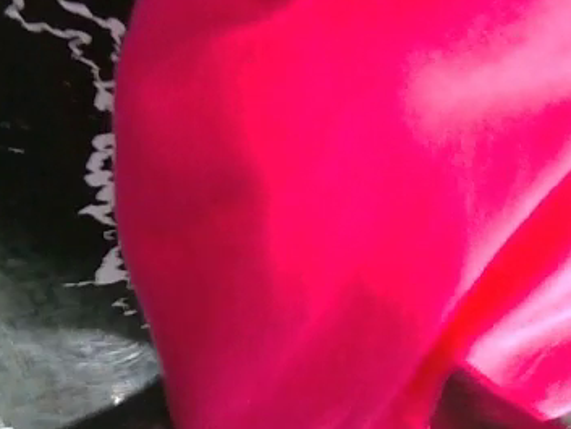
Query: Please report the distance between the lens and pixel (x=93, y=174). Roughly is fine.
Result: Estimated at 0.11 m.
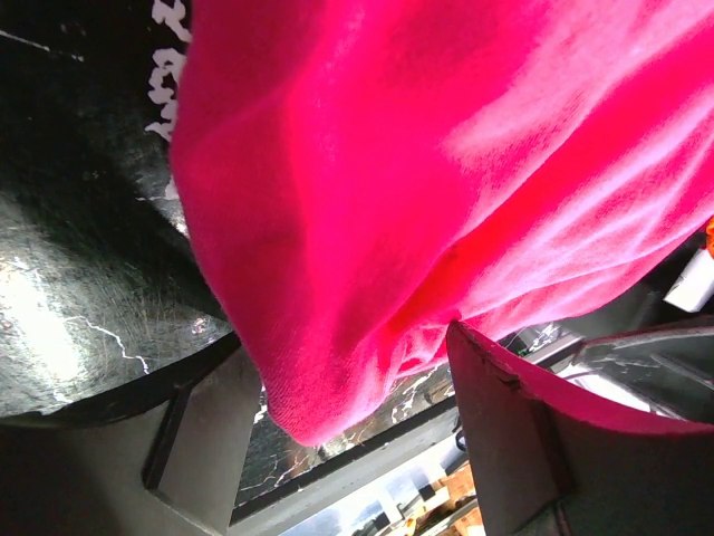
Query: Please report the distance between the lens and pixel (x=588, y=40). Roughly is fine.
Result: Estimated at 0.10 m.
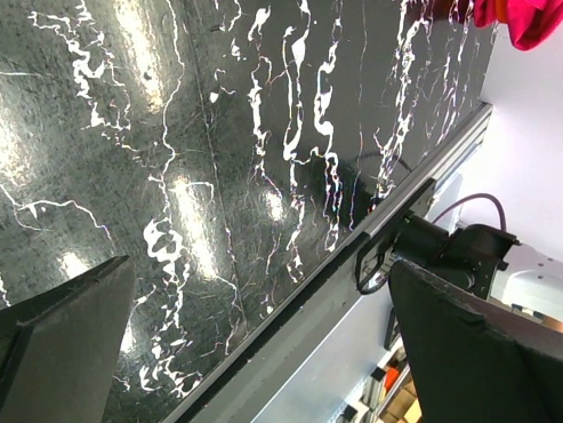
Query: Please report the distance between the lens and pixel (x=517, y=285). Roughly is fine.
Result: Estimated at 0.52 m.
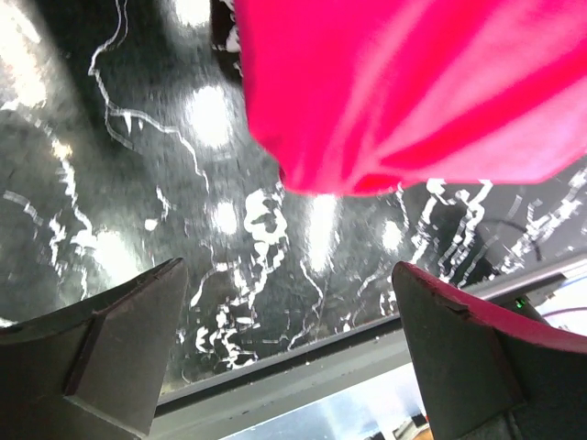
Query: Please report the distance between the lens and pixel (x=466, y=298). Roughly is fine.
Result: Estimated at 0.10 m.
